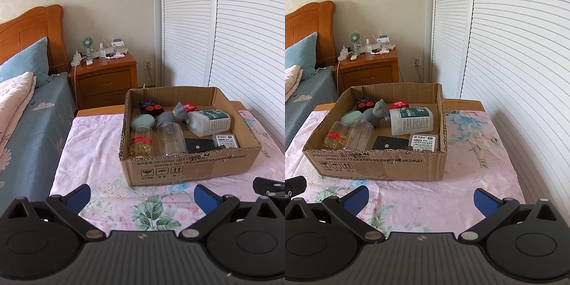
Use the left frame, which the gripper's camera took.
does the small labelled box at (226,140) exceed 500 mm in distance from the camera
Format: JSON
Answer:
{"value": false}
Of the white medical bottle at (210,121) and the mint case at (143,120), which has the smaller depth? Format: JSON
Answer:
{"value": "white medical bottle"}
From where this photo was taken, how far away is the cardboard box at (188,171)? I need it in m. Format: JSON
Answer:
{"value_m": 0.262}
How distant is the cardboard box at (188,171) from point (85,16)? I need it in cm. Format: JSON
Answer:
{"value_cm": 140.2}
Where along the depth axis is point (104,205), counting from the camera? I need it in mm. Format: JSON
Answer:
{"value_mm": 263}
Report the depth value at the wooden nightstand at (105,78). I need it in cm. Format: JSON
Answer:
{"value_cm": 105.7}
